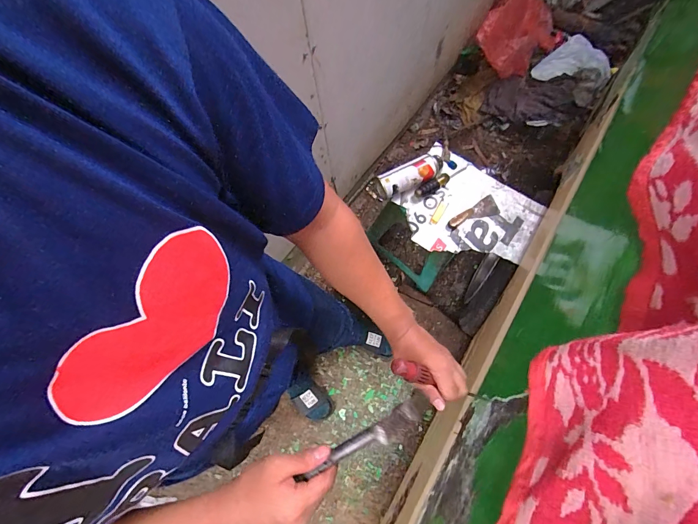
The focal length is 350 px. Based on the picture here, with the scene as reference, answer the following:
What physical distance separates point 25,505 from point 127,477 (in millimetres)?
75

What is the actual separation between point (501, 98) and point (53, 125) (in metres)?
1.561

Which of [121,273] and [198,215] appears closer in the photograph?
[121,273]

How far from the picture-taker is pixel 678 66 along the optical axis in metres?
1.043

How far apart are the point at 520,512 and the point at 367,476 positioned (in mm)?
981

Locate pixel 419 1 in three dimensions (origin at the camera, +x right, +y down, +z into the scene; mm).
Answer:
(190, -695, 932)

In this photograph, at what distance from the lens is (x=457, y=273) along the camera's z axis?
1.339 meters

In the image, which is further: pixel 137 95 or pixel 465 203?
pixel 465 203

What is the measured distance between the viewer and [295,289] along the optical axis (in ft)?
1.947

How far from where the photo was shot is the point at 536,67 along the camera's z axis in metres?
1.431

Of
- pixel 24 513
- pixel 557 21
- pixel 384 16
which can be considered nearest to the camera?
pixel 24 513

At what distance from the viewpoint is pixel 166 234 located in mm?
208

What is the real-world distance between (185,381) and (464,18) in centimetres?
146.5

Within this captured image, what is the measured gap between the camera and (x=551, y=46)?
1380 mm

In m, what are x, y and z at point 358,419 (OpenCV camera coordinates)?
(0.033, 0.560, 1.238)

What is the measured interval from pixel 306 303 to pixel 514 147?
1.213 meters

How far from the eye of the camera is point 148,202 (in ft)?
0.639

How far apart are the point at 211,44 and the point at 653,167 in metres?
0.462

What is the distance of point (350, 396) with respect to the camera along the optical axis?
1269 millimetres

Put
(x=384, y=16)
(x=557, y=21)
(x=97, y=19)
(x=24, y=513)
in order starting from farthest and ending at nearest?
(x=557, y=21) > (x=384, y=16) > (x=24, y=513) > (x=97, y=19)

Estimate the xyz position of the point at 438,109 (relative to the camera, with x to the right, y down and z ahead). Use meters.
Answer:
(0.376, -0.641, 1.465)

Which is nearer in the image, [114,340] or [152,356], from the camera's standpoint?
[114,340]

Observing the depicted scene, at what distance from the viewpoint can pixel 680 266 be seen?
323 mm
